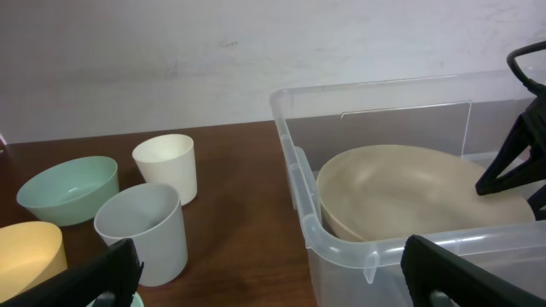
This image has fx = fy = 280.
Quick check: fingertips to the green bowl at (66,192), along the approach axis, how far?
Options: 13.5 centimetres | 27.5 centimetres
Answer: 27.5 centimetres
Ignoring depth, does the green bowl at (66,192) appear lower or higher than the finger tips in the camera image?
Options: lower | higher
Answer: higher
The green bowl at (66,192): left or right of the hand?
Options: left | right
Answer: left
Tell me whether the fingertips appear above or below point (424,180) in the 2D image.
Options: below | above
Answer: below
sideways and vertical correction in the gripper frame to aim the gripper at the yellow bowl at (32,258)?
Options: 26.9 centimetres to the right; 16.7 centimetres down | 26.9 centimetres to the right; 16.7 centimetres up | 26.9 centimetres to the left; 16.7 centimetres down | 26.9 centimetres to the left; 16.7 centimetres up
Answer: 26.9 centimetres to the left; 16.7 centimetres down
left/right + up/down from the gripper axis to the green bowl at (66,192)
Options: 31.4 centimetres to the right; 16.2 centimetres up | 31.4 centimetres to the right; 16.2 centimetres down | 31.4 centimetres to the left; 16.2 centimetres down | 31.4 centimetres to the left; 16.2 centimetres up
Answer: 31.4 centimetres to the left; 16.2 centimetres down
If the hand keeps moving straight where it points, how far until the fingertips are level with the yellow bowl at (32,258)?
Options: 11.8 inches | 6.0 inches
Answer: 6.0 inches
